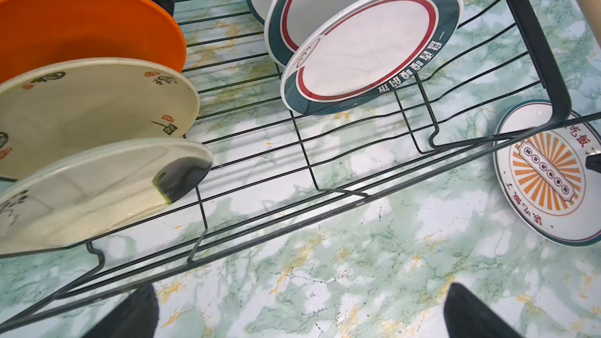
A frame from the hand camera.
Looking at this frame, how far are the fingertips from the orange plate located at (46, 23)?
A. 23.5 centimeters B. 4.9 centimeters C. 2.2 centimeters D. 10.7 centimeters
A.
